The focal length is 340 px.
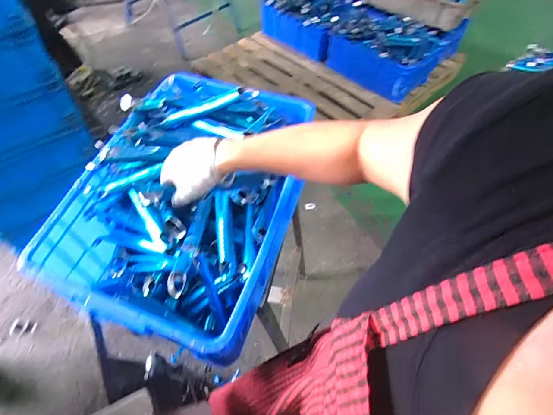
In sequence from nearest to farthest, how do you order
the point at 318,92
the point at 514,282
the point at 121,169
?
1. the point at 514,282
2. the point at 121,169
3. the point at 318,92

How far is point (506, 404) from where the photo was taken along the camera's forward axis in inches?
6.14

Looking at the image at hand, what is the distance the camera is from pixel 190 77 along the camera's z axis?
775 millimetres

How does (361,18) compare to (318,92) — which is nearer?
(361,18)

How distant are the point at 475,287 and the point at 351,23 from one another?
1861 millimetres

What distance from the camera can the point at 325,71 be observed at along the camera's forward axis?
190.1 centimetres

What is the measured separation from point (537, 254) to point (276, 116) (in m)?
0.614

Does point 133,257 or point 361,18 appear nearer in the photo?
point 133,257

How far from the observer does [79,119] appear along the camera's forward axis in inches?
47.74

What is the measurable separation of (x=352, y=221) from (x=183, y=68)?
1.545m

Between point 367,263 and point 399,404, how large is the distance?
1307mm

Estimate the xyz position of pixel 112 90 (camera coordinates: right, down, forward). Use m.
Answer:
(-0.938, -0.669, 1.967)

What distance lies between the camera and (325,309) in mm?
1343

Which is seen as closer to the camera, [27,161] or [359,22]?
[27,161]

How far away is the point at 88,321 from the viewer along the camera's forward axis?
508 millimetres

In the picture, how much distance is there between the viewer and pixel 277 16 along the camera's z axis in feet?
6.645

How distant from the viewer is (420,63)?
1.699 metres

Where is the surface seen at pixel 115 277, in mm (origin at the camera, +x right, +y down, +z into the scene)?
(-306, 132, 653)

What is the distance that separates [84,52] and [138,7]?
2.001ft

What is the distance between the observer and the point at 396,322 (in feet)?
0.715

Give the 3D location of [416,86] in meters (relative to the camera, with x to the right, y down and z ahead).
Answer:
(0.747, -0.642, 1.827)

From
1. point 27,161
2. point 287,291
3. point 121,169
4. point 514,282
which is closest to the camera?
point 514,282

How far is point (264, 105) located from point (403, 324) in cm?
58.4
